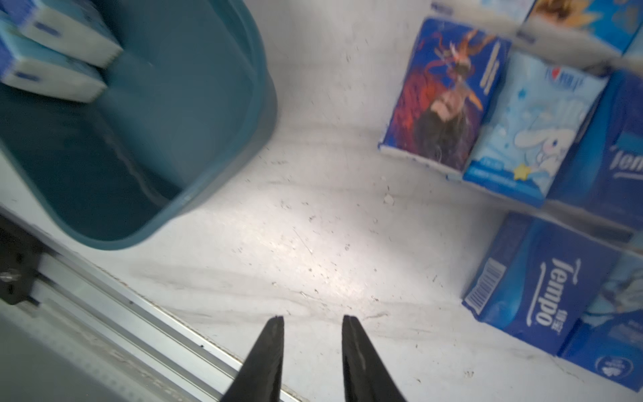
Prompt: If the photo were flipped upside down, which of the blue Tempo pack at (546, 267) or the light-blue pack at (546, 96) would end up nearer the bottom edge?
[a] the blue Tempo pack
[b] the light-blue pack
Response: [b]

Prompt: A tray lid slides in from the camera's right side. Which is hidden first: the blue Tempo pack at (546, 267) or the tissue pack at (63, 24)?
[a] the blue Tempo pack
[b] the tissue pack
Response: [a]

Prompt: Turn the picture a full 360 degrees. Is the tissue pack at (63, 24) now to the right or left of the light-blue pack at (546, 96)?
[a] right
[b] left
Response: [b]

